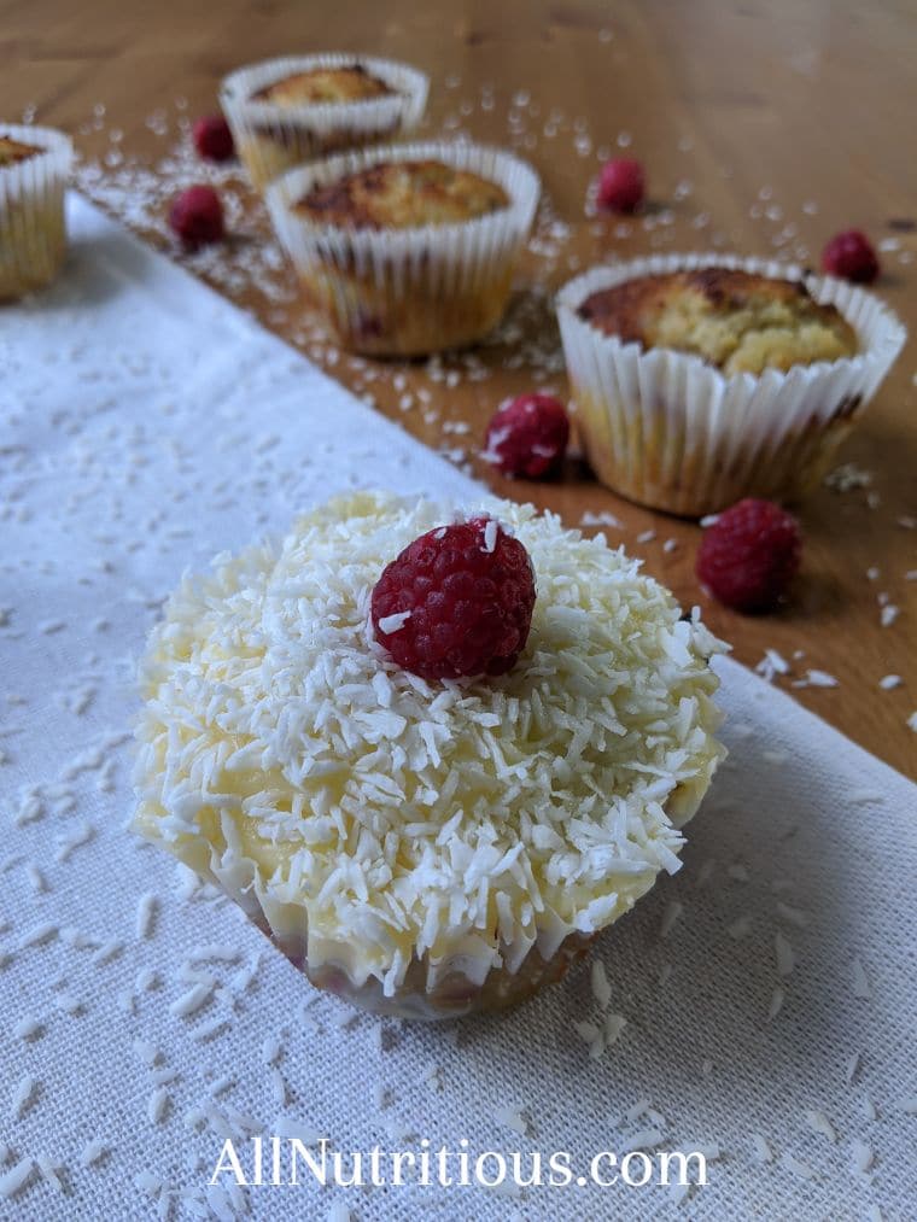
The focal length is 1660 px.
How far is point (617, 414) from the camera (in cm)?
32.2
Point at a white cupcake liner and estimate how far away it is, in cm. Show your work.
Position in the image: (419, 974)
Opposite edges: (134, 828), (584, 949)
Size in the image = sqrt((584 - 134)^2 + (949 - 828)^2) = 466 px
Actual size ≈ 6.0 cm
Distance from the camera = focal length * actual size / size in the image = 1660 * 6.0 / 466 = 21.4 cm
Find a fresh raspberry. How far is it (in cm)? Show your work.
Position in the image: (456, 601)
Opposite edges: (390, 653), (525, 549)
Size in the image = sqrt((525 - 390)^2 + (653 - 549)^2) = 170 px
Actual size ≈ 2.2 cm
Distance from the camera = focal length * actual size / size in the image = 1660 * 2.2 / 170 = 21.5 cm
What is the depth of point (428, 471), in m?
0.340
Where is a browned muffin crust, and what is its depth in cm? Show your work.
Position in the image: (723, 319)
Opposite edges: (583, 302), (854, 334)
Size in the image = sqrt((854 - 583)^2 + (334 - 302)^2) = 273 px
Actual size ≈ 5.3 cm
Distance from the camera = focal length * actual size / size in the image = 1660 * 5.3 / 273 = 32.2 cm
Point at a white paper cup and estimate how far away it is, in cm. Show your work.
Position in the image: (713, 410)
Opposite edges: (573, 405), (877, 389)
Size in the image = sqrt((877 - 573)^2 + (405 - 389)^2) = 304 px
Actual size ≈ 5.8 cm
Distance from the camera = focal length * actual size / size in the image = 1660 * 5.8 / 304 = 31.7 cm
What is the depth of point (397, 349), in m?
0.385
